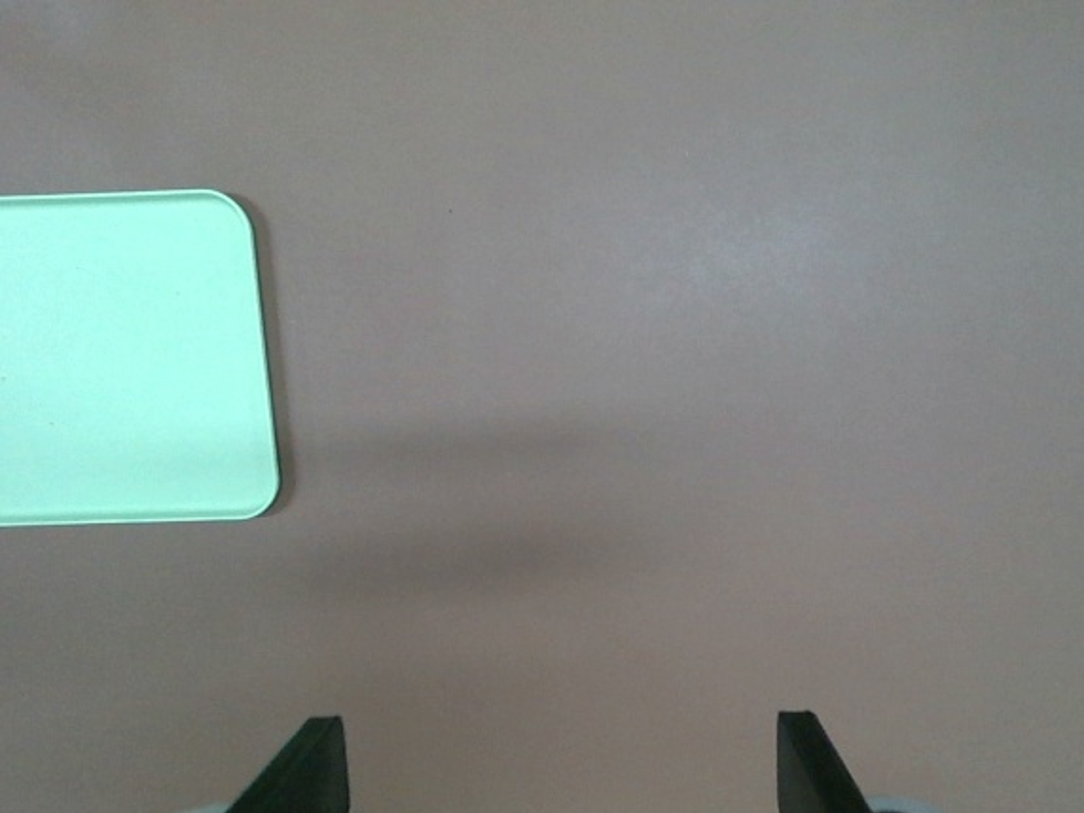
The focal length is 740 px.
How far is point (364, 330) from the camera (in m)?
0.595
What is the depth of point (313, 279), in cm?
58.8
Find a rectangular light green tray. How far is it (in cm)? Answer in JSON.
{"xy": [137, 415], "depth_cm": 60.7}
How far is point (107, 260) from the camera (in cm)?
58.5
